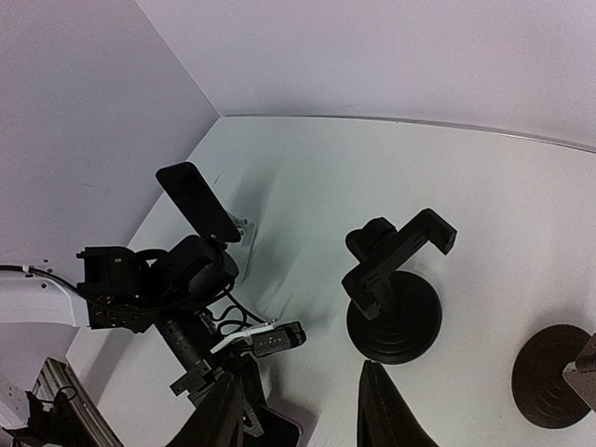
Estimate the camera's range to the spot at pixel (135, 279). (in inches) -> 11.6 in.
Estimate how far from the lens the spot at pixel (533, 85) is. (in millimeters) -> 343 mm.
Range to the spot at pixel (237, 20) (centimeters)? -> 51.0 cm.
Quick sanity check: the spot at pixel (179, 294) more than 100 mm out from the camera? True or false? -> True.
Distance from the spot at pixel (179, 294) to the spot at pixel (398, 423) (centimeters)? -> 29.2 cm.
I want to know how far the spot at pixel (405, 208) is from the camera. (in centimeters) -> 42.8 cm.
